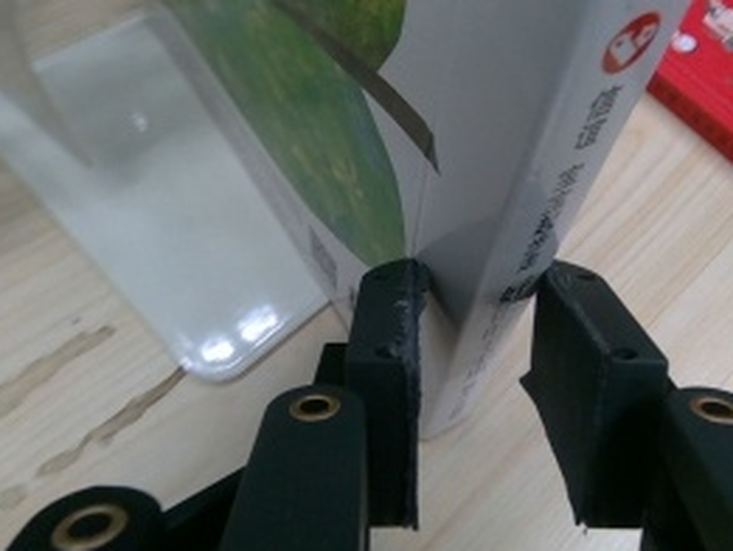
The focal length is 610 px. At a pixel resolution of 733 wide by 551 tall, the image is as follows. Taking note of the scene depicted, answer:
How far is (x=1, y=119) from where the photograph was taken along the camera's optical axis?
0.20 m

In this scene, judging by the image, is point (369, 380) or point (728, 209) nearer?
point (369, 380)

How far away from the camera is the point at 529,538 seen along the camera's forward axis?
0.14 m

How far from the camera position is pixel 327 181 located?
0.13m

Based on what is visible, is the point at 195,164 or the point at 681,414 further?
the point at 195,164

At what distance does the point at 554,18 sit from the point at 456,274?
42mm

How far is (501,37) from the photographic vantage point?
60 mm

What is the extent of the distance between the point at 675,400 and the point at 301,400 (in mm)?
43

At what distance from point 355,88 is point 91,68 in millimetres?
161

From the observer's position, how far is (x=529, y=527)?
145 millimetres

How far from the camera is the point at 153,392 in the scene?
0.16m

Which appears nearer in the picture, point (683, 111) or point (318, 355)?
point (318, 355)

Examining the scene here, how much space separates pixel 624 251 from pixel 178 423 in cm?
13.8

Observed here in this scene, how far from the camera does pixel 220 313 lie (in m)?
0.17

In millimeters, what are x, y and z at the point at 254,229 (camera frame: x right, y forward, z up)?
(-33, 185, 14)

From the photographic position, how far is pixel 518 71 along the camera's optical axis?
60mm

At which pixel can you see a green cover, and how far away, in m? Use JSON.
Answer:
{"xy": [532, 88], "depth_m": 0.059}

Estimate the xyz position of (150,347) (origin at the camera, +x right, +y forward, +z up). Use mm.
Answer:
(-57, 168, -19)
